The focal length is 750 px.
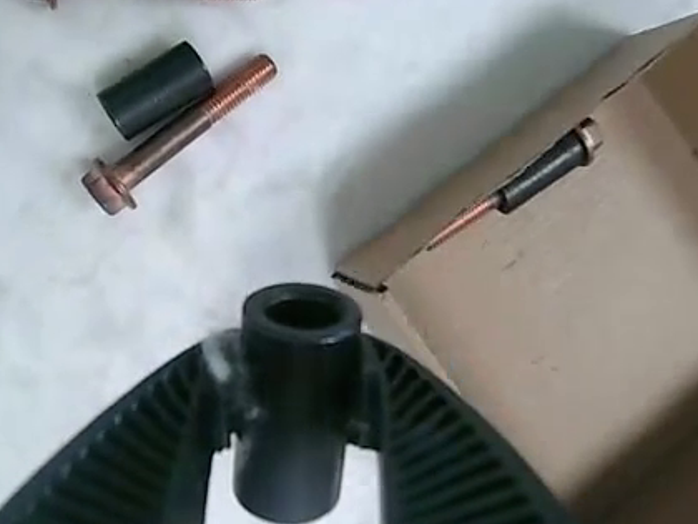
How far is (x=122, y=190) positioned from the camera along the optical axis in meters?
0.228

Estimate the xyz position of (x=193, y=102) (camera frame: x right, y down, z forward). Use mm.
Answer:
(-50, -51, 236)

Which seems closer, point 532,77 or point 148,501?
point 148,501

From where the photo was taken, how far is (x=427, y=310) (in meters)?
0.270

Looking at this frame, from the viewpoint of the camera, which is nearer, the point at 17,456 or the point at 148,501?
the point at 148,501

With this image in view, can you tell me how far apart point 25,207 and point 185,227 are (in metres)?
0.050

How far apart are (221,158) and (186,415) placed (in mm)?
155

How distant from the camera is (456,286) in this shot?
0.272 meters

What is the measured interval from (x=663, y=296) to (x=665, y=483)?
72 millimetres

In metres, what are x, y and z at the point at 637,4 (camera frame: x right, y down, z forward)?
(0.108, -0.096, 0.285)

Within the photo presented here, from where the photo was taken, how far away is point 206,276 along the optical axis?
0.251 meters

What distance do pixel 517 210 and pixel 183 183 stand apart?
0.120 metres

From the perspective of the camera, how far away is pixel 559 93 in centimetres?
27.0

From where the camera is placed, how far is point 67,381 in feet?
0.793

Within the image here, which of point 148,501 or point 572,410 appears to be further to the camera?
point 572,410

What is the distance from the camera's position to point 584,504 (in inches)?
11.66

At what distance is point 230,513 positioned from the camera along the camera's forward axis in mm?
260
